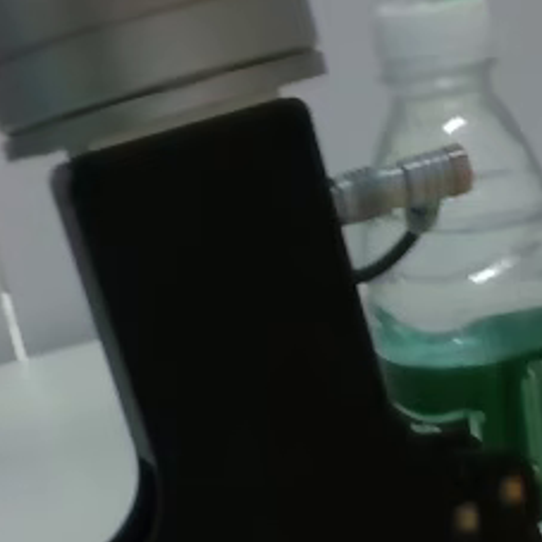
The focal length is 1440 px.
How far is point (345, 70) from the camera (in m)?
0.787
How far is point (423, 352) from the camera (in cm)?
40.5
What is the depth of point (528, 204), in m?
0.398
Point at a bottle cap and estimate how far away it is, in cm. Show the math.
Pixel: (428, 37)
Edge pixels: (375, 43), (491, 26)
Size in pixels = √((491 − 375)² + (43 − 26)²) = 117 px
Real size ≈ 3.1 cm
Depth = focal length × real size / size in pixels = 1440 × 3.1 / 117 = 38.2 cm
